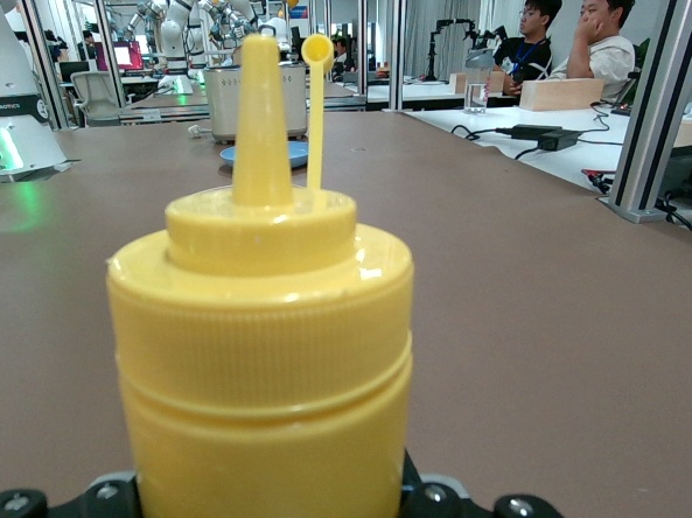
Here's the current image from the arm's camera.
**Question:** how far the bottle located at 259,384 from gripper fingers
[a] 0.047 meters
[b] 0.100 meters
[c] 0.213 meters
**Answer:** b

